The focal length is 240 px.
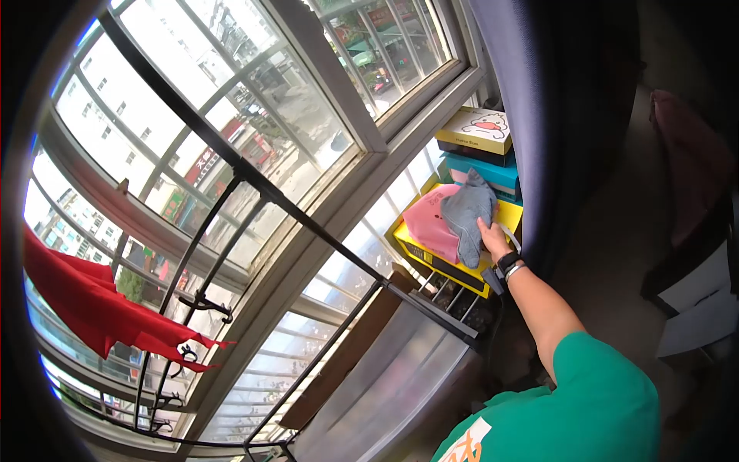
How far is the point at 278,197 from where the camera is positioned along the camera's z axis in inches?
10.75

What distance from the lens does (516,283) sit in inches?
15.62

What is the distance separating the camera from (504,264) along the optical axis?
0.434 m

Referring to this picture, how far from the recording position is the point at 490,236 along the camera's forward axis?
1.617 ft

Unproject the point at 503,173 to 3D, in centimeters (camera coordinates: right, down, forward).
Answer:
(33.4, -18.8, 58.9)

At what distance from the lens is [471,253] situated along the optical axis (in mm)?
533

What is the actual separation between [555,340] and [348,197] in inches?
19.40

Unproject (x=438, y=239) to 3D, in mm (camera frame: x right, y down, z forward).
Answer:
(142, -2, 627)

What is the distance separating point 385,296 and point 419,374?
250 millimetres

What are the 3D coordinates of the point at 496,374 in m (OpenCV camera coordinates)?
(0.429, 0.514, 0.730)

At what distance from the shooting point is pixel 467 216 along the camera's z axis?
57.4 cm

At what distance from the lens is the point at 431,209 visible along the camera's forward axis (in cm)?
68.8

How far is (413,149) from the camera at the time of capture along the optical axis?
0.589m

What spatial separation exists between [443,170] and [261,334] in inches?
31.75

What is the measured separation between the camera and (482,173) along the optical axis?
0.640 metres

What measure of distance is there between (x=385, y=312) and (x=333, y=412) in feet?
1.227
